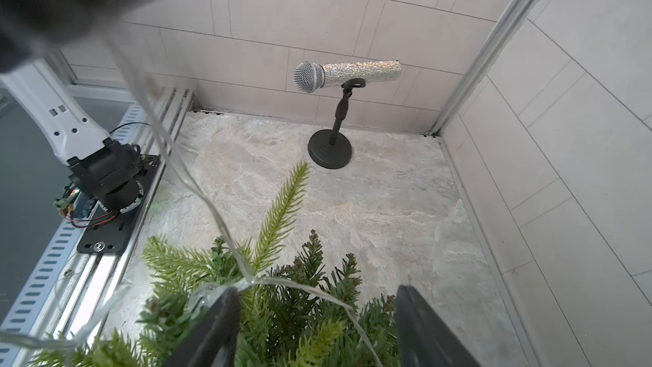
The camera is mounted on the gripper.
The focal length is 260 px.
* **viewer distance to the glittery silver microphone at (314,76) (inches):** 18
